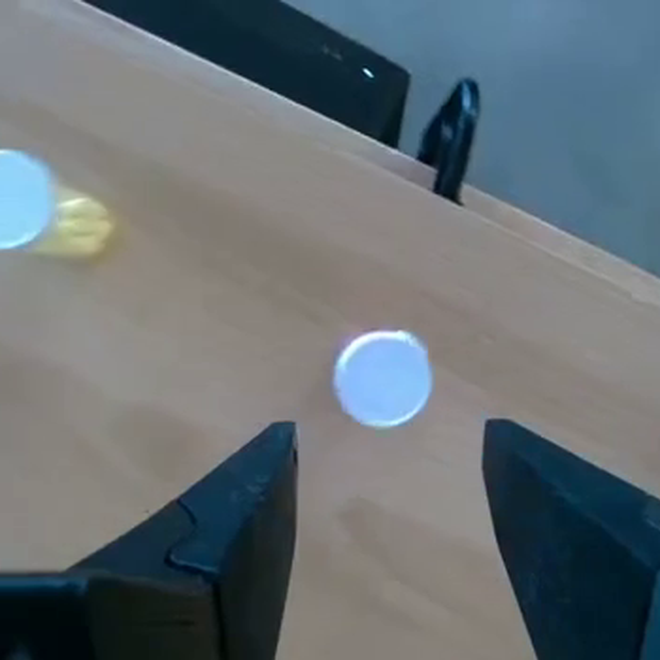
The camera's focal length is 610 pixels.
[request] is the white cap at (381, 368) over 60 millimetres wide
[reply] No.
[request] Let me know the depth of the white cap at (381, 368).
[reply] Estimated at 170 millimetres.
